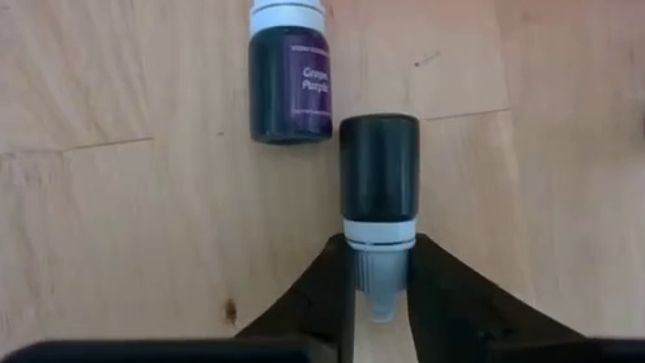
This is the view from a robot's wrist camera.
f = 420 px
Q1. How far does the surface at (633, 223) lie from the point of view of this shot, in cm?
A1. Roughly 10.8 cm.

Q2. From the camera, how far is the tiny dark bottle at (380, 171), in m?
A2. Roughly 0.089 m.

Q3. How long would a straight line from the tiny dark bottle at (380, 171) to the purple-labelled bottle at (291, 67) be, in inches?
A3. Roughly 1.1 in.

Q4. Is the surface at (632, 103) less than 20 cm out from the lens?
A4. Yes.

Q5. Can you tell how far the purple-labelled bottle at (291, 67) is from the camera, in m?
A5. Roughly 0.085 m.

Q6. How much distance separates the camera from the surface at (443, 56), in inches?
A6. Roughly 3.9 in.

